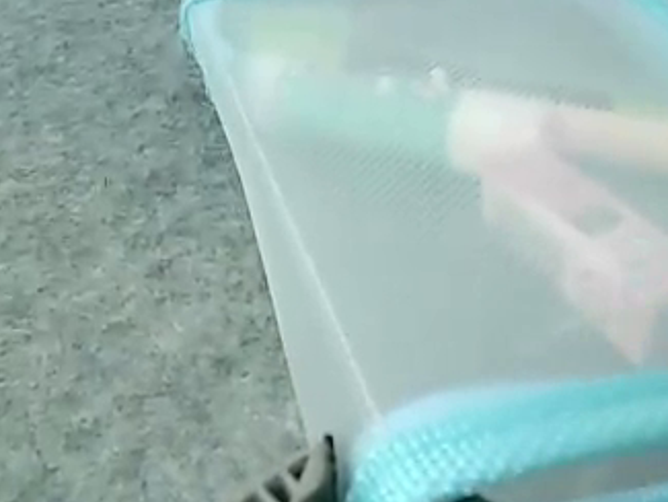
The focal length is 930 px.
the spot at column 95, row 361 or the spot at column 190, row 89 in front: spot at column 95, row 361
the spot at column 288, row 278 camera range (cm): 19.8
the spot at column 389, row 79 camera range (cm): 24.1
